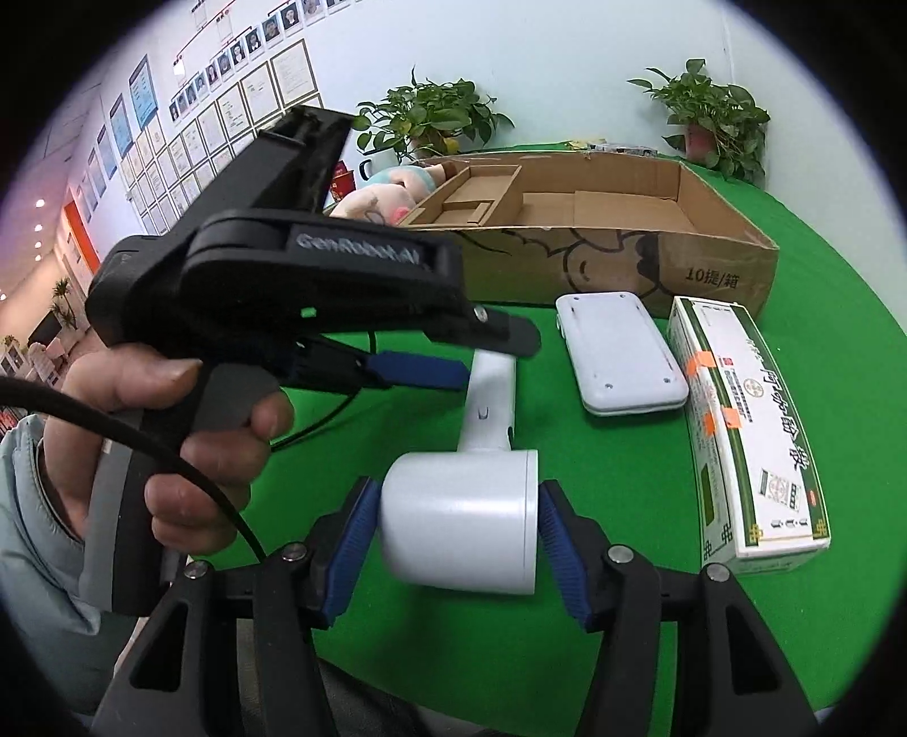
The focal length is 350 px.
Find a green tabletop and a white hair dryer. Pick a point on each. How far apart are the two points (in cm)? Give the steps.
Green tabletop: at (558, 666), depth: about 10.3 cm
White hair dryer: at (460, 519), depth: about 10.1 cm
Gap across the image: about 8.2 cm
Depth gap = 10.3 - 10.1 = 0.2 cm
Distance = sqrt(gap across the image^2 + depth gap^2) = sqrt(8.2^2 + 0.2^2) = 8.2 cm
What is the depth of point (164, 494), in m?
0.077
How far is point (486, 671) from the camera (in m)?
0.107
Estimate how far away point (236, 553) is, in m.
0.158
